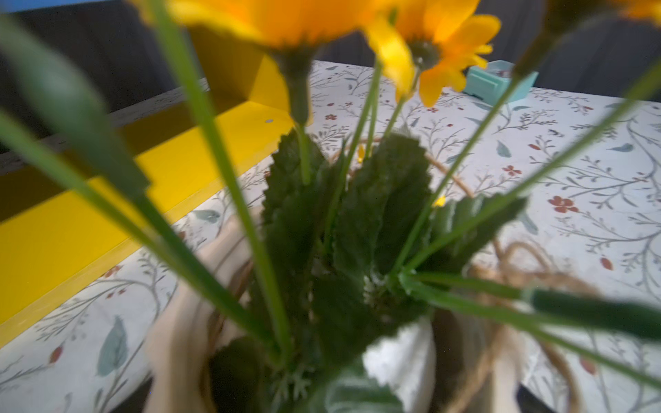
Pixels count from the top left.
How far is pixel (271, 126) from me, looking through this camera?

The distance from the camera to pixel (271, 126) is 27.5 centimetres.

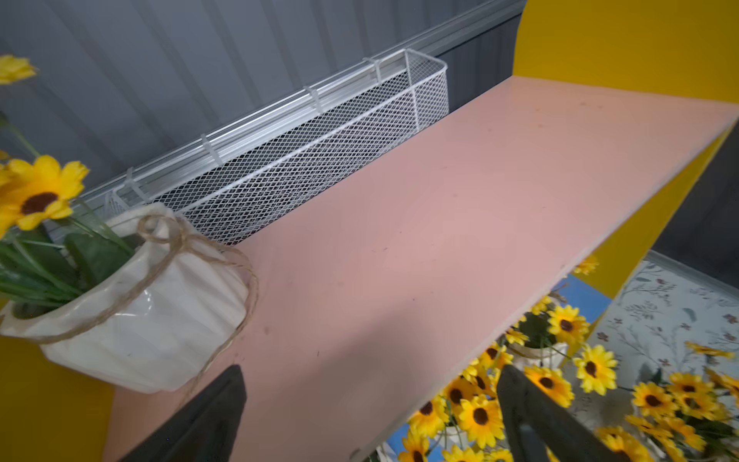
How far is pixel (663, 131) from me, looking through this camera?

The distance from the camera to pixel (663, 131) is 20.2 centimetres.

